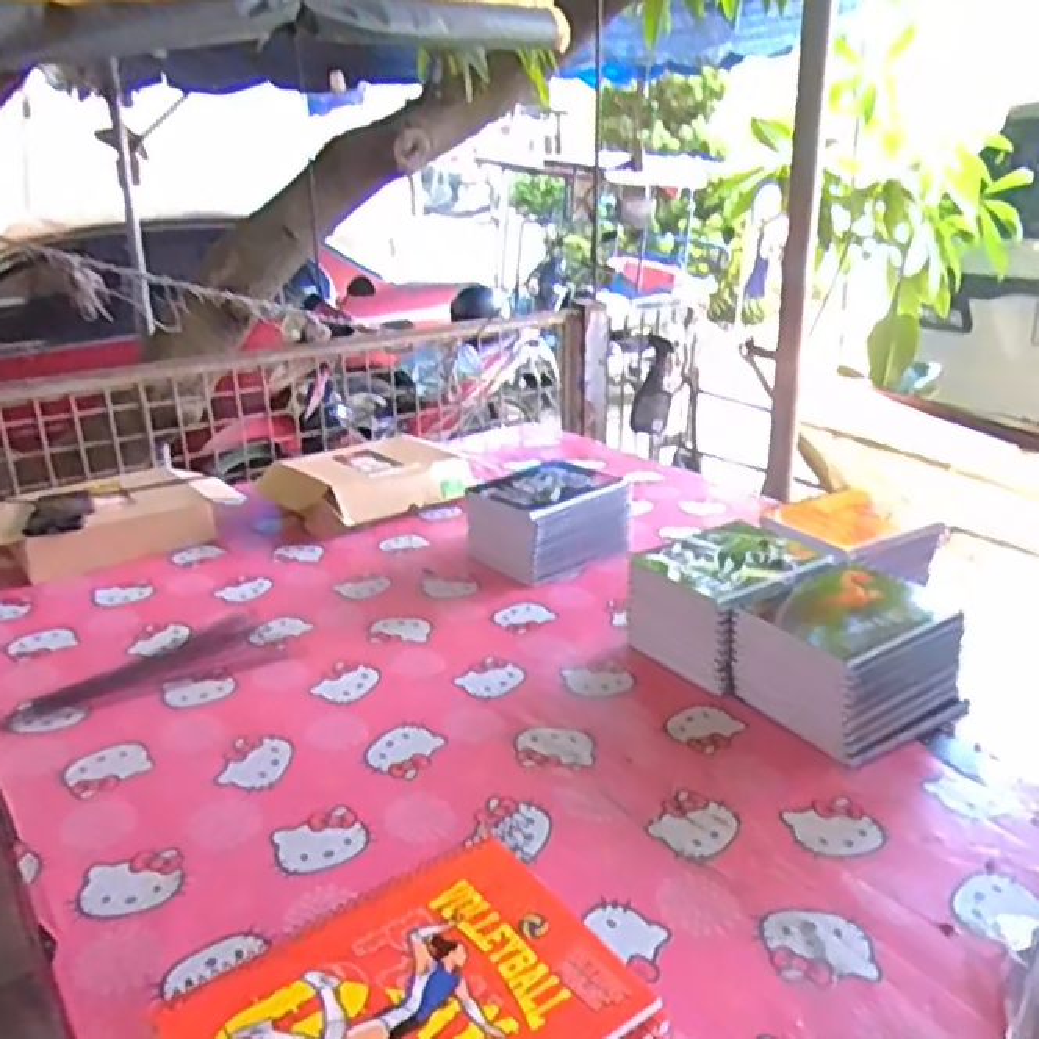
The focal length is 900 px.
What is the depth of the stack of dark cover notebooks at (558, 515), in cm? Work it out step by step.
Endpoints: (467, 548), (630, 493)
Physical span ≈ 25.8 cm
Span in pixels = √((630 - 467)² + (548 - 493)²) = 172 px
Depth = focal length · physical span / span in pixels = 900 · 25.8 / 172 = 135.0 cm
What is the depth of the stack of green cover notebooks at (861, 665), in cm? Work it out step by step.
Endpoints: (731, 664), (959, 664)
Physical span ≈ 24.7 cm
Span in pixels = 959 - 731 = 228 px
Depth = focal length · physical span / span in pixels = 900 · 24.7 / 228 = 97.5 cm
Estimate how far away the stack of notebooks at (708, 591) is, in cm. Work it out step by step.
Endpoints: (758, 525), (652, 660)
Physical span ≈ 20.9 cm
Span in pixels = √((758 - 652)² + (660 - 525)²) = 172 px
Depth = focal length · physical span / span in pixels = 900 · 20.9 / 172 = 109.4 cm
